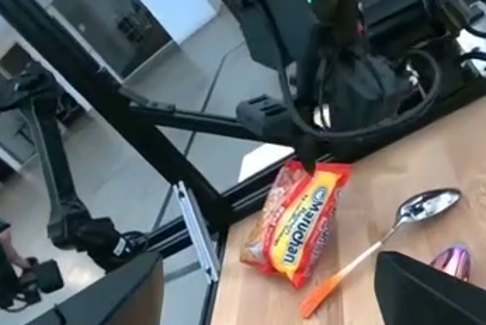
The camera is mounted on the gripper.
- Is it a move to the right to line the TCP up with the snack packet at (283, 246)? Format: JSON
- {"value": true}
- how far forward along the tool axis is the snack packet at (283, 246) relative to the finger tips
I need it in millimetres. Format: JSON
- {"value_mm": 363}
